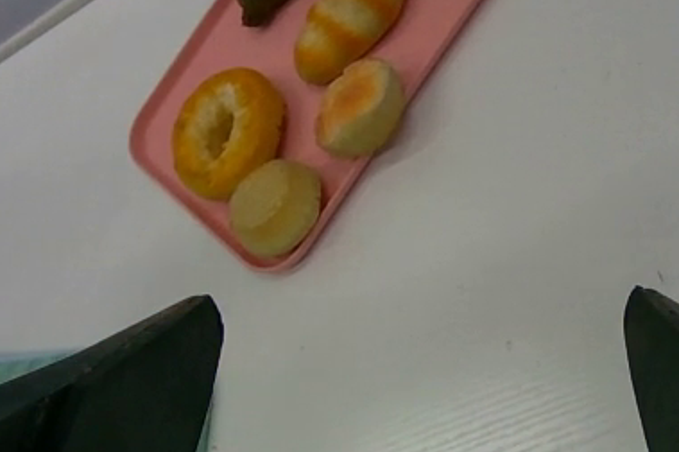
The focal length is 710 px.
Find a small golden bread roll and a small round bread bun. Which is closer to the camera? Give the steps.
Small golden bread roll: pixel (273, 208), depth ≈ 43.7 cm
Small round bread bun: pixel (230, 124), depth ≈ 50.3 cm
Compare the depths: 43.7 < 50.3
Answer: small golden bread roll
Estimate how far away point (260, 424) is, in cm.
44.4
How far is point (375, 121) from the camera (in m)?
0.429
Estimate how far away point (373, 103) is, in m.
0.424
